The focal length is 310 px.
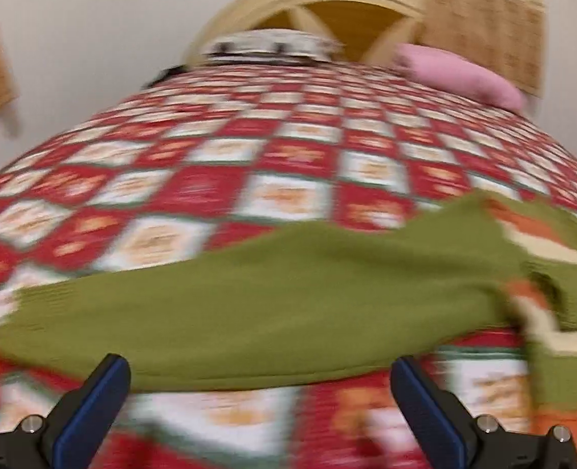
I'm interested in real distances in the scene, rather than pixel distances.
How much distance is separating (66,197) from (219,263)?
0.867 ft

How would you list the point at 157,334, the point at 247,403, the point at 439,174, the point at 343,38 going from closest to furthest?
1. the point at 247,403
2. the point at 157,334
3. the point at 439,174
4. the point at 343,38

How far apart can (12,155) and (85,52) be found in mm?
759

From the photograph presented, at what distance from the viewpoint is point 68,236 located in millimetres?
260

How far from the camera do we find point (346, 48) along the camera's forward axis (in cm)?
144.8

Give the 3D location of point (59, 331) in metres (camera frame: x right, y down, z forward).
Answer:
(-0.153, 0.062, 0.160)

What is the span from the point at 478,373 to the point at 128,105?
3.057 ft

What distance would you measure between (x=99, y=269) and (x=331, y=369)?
196mm

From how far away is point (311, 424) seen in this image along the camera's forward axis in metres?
0.14

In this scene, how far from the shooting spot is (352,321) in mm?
184

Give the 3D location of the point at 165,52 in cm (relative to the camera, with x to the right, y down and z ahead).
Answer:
(-73.2, -117.5, 161.8)

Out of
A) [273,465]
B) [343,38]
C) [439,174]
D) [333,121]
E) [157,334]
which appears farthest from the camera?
[343,38]

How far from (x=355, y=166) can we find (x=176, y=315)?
281 millimetres

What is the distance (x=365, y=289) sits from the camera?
0.667 ft

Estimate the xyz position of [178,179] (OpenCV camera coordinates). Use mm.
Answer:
(-127, -66, 343)

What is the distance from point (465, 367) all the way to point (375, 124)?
0.48 m

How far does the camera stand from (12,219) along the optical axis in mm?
286

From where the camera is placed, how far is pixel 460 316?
18.2 centimetres

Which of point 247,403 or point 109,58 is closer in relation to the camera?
point 247,403

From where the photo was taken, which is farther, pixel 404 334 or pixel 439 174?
pixel 439 174

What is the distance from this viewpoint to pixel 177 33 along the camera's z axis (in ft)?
5.04

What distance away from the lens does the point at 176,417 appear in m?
0.13

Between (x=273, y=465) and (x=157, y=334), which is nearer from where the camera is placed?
(x=273, y=465)
